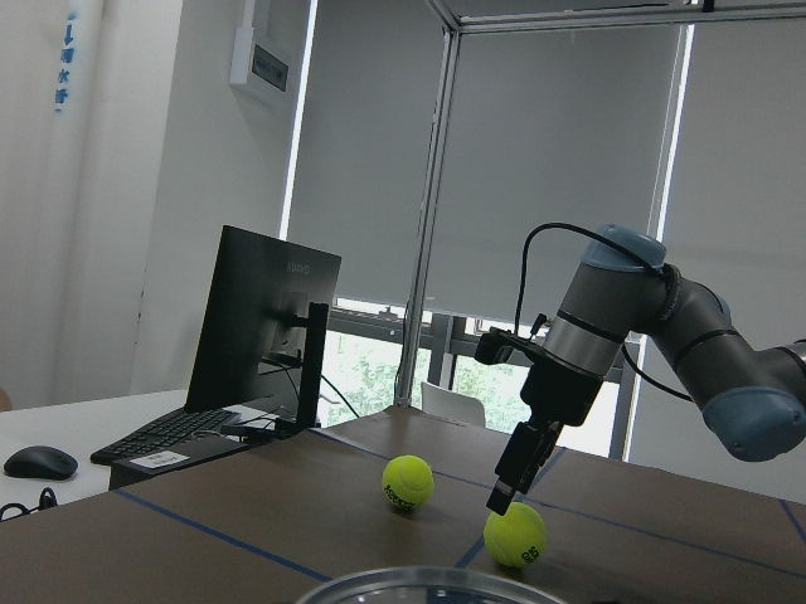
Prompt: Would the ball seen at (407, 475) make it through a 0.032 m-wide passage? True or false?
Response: false

